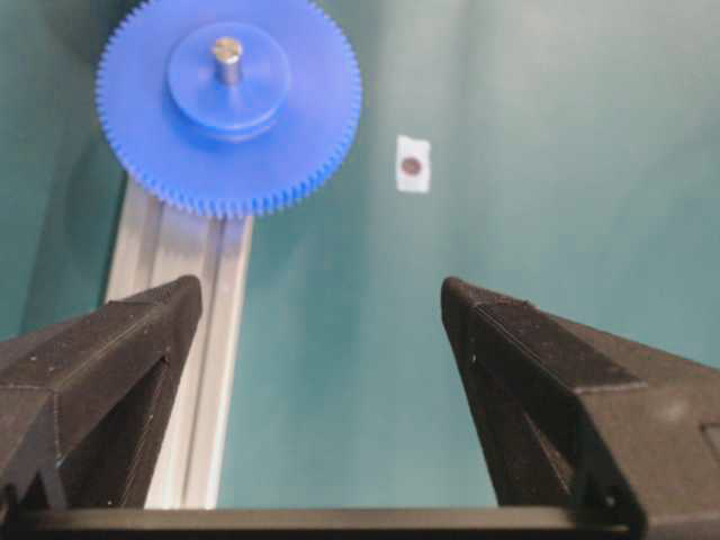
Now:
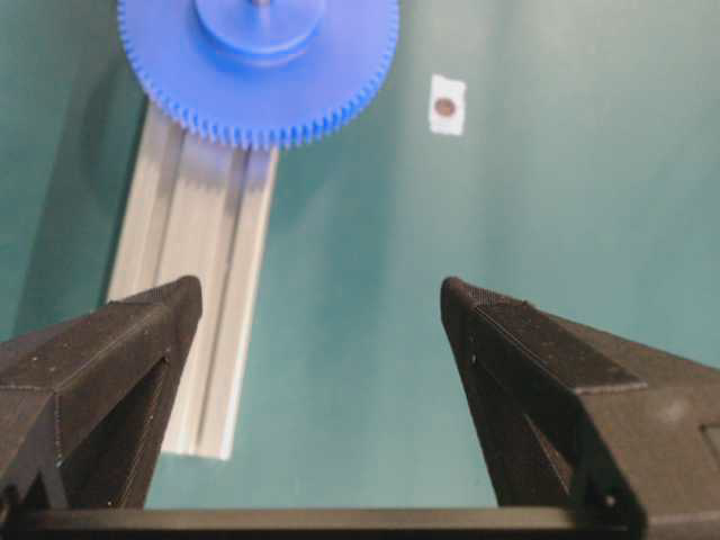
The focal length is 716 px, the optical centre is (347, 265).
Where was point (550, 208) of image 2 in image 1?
[515, 259]
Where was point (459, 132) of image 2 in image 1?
[425, 188]
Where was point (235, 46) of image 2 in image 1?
[207, 125]
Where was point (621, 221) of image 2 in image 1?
[583, 267]
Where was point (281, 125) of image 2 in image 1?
[253, 196]
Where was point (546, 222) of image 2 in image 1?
[511, 272]
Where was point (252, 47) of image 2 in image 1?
[224, 125]
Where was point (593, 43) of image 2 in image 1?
[548, 99]
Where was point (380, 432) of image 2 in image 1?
[361, 484]
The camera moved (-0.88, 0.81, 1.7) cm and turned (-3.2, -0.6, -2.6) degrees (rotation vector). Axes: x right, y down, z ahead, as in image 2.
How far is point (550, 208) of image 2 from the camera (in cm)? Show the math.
Same point in image 1: (515, 259)
Lens distortion: small
Without the rotation = (515, 259) rotated by (3.2, 0.6, 2.6) degrees = (524, 227)
Disparity in x = 524 − 550 = -26 px
Pixels from centre = 524 − 347 = 177 px
Depth = (focal length × move right − pixels from centre × move ahead) ÷ disparity = (716 × (-0.88) − 177 × 1.7) ÷ (-26) = (-630.08 − 300.9) ÷ (-26) = -930.98 ÷ (-26) = 35.8 cm
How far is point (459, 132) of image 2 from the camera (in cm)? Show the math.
Same point in image 1: (425, 188)
Lens distortion: small
Without the rotation = (425, 188) rotated by (3.2, 0.6, 2.6) degrees = (438, 151)
Disparity in x = 438 − 459 = -21 px
Pixels from centre = 438 − 347 = 91 px
Depth = (focal length × move right − pixels from centre × move ahead) ÷ disparity = (716 × (-0.88) − 91 × 1.7) ÷ (-21) = (-630.08 − 154.7) ÷ (-21) = -784.78 ÷ (-21) = 37.4 cm
